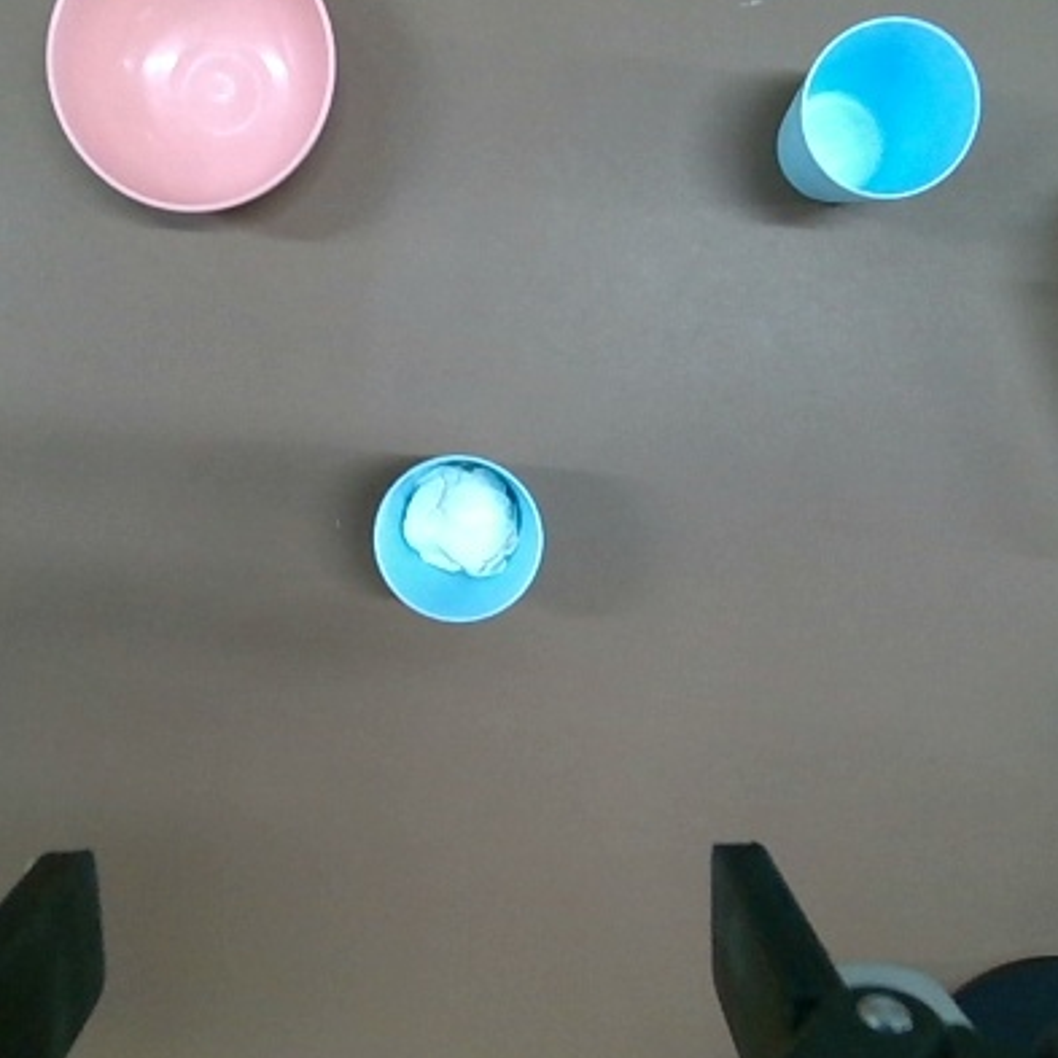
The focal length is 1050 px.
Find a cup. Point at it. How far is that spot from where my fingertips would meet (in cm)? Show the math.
Where the fingertips would meet: at (409, 860), depth ≈ 16.4 cm
Cup: at (881, 125), depth ≈ 50.7 cm
Ahead = object depth − fingertip depth = 50.7 − 16.4 = 34.3 cm
Right of the fingertips ≈ 20.9 cm
Down from the fingertips ≈ -23.4 cm
Straight-line distance = √(ahead² + right² + down²) = √(34.3² + 20.9² + (-23.4)²) = 46.5 cm
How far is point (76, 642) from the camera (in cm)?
56.3
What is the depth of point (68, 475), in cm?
55.1
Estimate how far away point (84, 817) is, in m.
0.575
